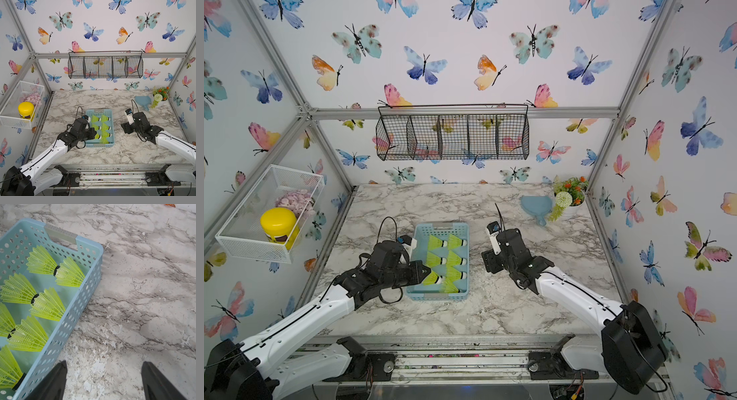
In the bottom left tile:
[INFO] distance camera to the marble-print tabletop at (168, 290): 26.5 centimetres.
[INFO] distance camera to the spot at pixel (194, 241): 31.1 centimetres.
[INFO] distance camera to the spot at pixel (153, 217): 35.5 centimetres.
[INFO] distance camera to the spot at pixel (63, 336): 20.9 centimetres.
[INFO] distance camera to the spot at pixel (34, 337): 20.2 centimetres.
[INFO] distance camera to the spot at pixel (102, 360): 22.1 centimetres.
